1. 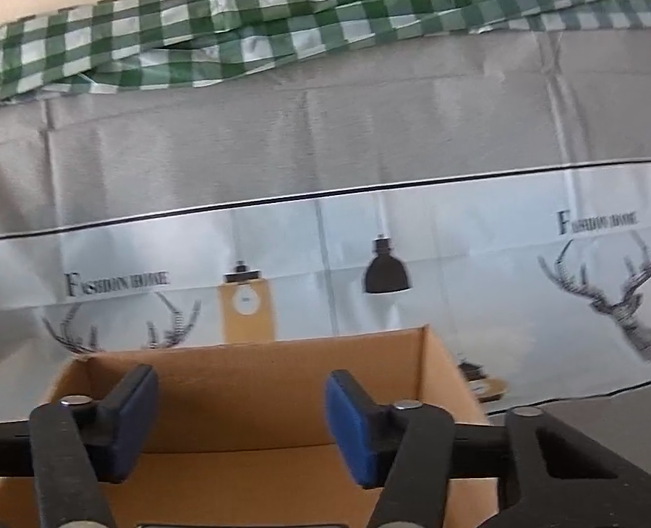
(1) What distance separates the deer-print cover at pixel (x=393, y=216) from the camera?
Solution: 0.650 metres
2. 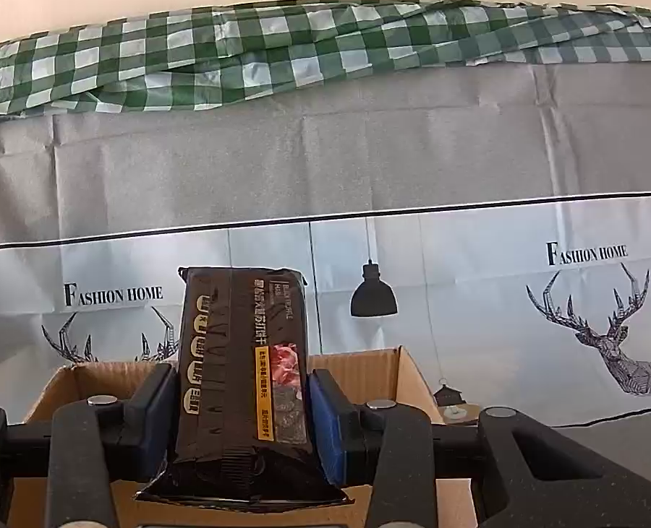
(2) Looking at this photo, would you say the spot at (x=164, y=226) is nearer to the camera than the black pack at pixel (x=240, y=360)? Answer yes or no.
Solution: no
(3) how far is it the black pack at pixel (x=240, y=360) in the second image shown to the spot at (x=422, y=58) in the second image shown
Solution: 0.610 metres
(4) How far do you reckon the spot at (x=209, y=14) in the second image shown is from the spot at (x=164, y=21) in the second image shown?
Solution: 0.062 metres
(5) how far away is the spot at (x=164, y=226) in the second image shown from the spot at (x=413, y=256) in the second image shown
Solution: 0.312 metres
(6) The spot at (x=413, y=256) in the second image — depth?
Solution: 0.673 metres
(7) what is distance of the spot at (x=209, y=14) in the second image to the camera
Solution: 0.671 metres
